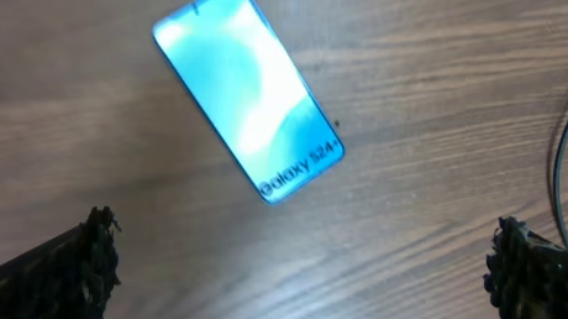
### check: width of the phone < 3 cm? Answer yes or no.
No

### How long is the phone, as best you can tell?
15.7 cm

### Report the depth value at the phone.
29.2 cm

